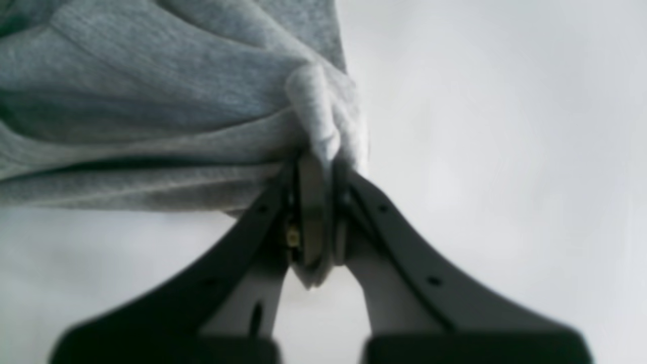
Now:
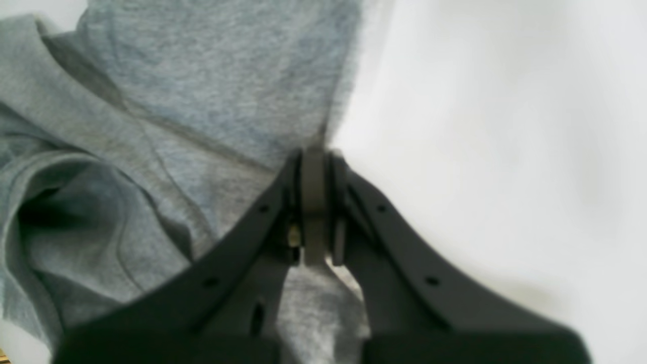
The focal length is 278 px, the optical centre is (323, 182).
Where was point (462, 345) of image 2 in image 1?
on the gripper
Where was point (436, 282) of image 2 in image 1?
on the gripper
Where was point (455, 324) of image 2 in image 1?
on the gripper
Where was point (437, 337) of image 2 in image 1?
on the gripper
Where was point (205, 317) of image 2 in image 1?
on the gripper
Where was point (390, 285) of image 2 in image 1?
on the gripper
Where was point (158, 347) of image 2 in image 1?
on the gripper
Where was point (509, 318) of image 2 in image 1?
on the gripper
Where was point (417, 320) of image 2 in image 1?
on the gripper
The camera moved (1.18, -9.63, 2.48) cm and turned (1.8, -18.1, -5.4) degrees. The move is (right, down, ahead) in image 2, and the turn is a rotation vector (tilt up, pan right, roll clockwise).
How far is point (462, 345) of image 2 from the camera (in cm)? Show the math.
In image 1: it moves with the camera, so can't triangulate
Estimated depth ≈ 4.0 cm
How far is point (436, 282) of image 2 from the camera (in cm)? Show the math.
In image 1: it moves with the camera, so can't triangulate
Estimated depth ≈ 5.9 cm
